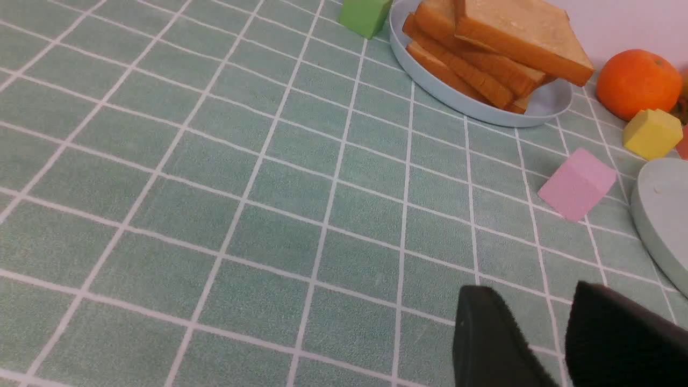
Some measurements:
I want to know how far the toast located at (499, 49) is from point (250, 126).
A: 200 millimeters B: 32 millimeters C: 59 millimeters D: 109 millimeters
A
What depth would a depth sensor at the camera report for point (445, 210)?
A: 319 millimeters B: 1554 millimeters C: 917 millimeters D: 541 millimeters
A
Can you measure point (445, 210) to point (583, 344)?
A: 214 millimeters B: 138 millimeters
A
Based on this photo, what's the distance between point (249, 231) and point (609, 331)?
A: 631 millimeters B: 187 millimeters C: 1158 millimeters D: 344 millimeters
B
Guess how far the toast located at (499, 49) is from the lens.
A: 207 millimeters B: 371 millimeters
B
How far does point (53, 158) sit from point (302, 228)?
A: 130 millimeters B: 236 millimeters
A
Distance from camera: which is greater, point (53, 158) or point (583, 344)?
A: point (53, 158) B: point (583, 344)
A
